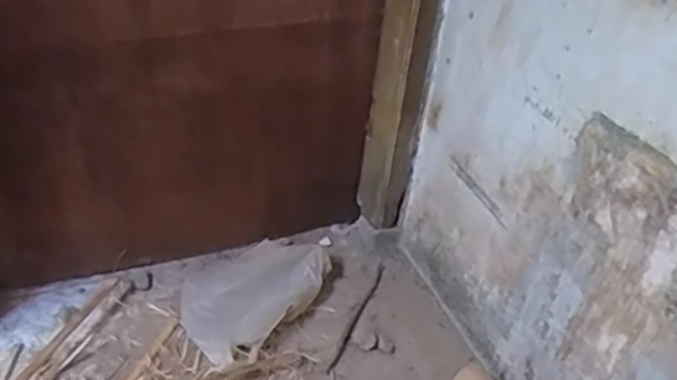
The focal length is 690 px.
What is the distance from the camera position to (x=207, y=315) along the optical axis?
1.273 m

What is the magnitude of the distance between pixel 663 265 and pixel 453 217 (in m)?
0.523

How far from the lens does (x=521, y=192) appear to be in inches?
43.99

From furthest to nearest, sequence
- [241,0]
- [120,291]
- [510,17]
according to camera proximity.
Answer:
[120,291] > [241,0] > [510,17]

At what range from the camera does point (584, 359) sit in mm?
1046

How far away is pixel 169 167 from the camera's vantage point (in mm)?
1364

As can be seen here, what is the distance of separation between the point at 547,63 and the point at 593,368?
0.462m

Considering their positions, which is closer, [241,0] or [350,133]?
[241,0]

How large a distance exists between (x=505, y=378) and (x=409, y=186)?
0.447 meters

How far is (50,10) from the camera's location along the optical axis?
1.057m

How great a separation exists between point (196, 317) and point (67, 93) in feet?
1.494

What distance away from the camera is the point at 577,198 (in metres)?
0.999

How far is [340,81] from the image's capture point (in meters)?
1.394

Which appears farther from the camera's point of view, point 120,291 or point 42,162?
point 120,291

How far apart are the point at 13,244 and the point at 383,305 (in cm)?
73.8

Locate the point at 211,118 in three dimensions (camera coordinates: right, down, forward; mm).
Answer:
(-244, -138, 1329)

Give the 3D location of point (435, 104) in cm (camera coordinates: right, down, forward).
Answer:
(18.8, -16.5, 133.6)

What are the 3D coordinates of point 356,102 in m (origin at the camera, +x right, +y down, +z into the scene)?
(0.038, -0.183, 1.441)

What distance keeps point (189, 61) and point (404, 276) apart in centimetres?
65.7

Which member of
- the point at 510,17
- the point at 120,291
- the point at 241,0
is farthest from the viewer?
the point at 120,291

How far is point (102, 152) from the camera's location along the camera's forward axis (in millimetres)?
1282

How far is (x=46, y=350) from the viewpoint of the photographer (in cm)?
124.5

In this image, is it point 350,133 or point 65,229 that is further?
point 350,133
